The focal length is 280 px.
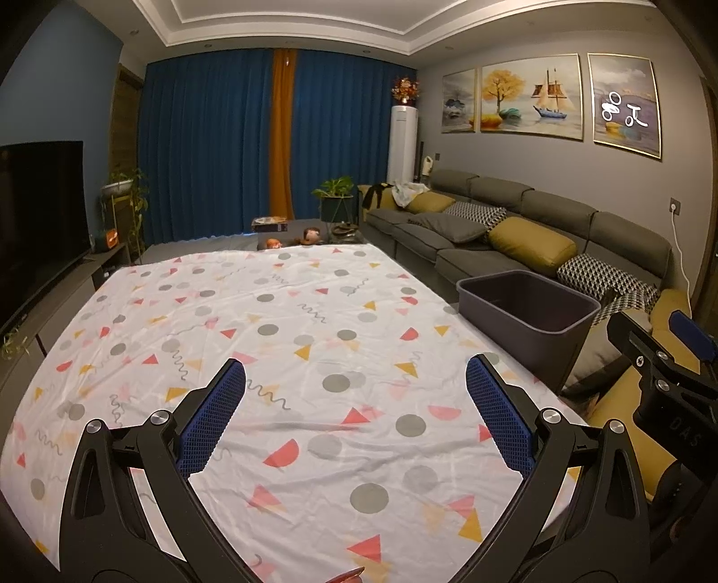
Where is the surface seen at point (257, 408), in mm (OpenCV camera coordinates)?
(-104, 130, 255)

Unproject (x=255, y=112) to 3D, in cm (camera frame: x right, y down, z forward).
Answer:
(-116.5, -199.2, 254.2)

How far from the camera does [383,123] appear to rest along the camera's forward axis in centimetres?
312.7

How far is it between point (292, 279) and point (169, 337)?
275 mm

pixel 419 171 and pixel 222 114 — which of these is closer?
pixel 222 114

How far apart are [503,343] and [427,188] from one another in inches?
103.90

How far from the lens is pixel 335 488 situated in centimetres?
18.2

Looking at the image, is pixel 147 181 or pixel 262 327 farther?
pixel 147 181

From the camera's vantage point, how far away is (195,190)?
2.645 m

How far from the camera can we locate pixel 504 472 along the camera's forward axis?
185 millimetres

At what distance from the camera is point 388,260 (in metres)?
0.683

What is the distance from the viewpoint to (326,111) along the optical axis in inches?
111.41

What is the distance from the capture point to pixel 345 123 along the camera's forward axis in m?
2.973

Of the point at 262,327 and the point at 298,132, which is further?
the point at 298,132

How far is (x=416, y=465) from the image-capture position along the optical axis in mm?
205

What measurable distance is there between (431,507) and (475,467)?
0.202 feet

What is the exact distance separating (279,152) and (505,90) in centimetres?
253.2
